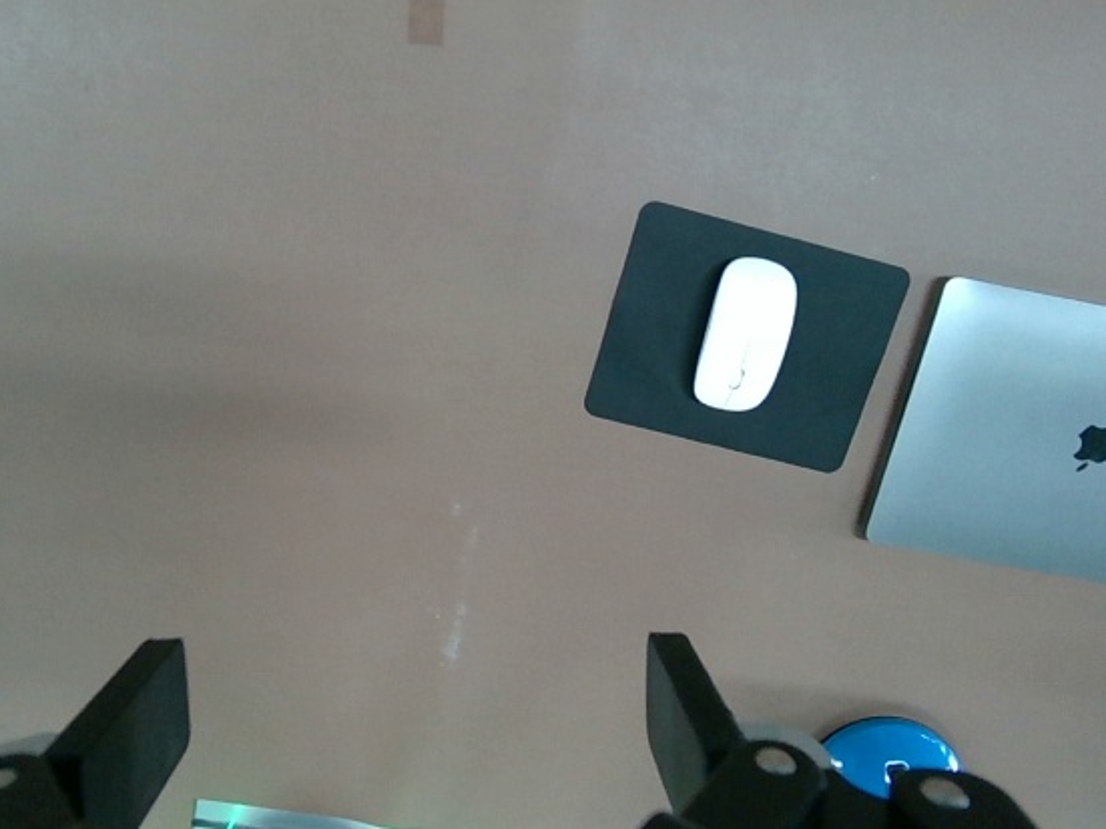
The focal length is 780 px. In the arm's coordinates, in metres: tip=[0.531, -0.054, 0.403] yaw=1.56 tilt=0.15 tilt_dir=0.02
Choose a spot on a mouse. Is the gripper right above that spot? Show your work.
Mouse: at (755, 302)
Spot straight below the gripper: (452, 309)
Error right in the image ~ 0.214 m
Error up in the image ~ 0.004 m
Image right, in the arm's axes = (cos(yaw), sin(yaw)) = (cos(1.56), sin(1.56)) = (0.011, 1.000)
Image up, in the arm's axes = (-sin(yaw), cos(yaw)) = (-1.000, 0.011)
Move = error right * image right + error up * image up = 0.214 * (0.011, 1.000) + 0.004 * (-1.000, 0.011) = (-0.002, 0.214) m
New position = tip + move = (0.531, -0.054) + (-0.002, 0.214) = (0.529, 0.160) m
Length of the move = sqrt((-0.002)**2 + 0.214**2) = 0.214 m
Lined up (within 0.02 m)? 0.214 >= 0.02, so no
